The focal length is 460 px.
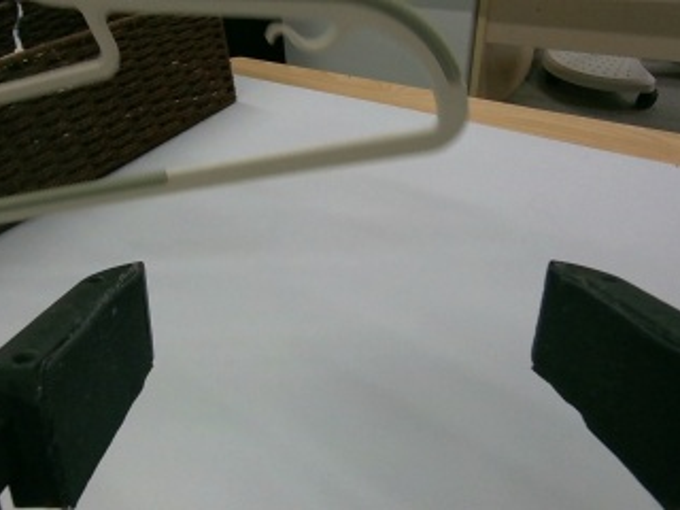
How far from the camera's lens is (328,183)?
15.55 inches

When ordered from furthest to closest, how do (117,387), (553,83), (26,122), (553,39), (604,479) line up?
1. (553,83)
2. (553,39)
3. (26,122)
4. (604,479)
5. (117,387)

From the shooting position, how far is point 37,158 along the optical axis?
0.371 meters

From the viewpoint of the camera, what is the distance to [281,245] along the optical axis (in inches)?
13.34

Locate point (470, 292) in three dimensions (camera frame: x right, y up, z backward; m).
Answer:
(0.080, -0.023, -0.294)

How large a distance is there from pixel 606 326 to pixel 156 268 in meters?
0.305

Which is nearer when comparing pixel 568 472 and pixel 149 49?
pixel 568 472

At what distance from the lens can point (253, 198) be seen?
38.6 centimetres

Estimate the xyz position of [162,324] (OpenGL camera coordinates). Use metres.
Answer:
(-0.114, -0.044, -0.288)

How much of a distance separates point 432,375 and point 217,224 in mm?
205

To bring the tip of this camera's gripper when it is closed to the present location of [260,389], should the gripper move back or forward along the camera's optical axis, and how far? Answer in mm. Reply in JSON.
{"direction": "forward", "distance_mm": 137}

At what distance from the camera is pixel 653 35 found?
4.011 ft

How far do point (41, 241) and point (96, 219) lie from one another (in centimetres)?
4.6

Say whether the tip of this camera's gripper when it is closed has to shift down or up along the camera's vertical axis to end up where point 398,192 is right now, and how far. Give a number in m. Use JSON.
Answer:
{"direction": "up", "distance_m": 0.057}

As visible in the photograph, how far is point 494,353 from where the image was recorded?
26.0cm

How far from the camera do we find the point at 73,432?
2.55 inches

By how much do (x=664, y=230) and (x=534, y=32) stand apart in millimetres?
1259

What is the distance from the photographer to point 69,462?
63 mm

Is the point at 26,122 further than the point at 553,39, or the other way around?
the point at 553,39

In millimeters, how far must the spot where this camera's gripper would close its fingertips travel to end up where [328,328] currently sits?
171

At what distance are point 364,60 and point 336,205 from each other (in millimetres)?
1428

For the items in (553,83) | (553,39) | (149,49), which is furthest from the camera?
(553,83)

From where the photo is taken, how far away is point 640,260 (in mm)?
306

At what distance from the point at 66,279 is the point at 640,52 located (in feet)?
4.772

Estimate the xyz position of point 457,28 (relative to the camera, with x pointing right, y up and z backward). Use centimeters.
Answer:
(35.3, 68.4, -142.2)

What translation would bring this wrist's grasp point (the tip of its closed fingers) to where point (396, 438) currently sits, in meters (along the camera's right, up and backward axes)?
(0.028, -0.083, -0.113)
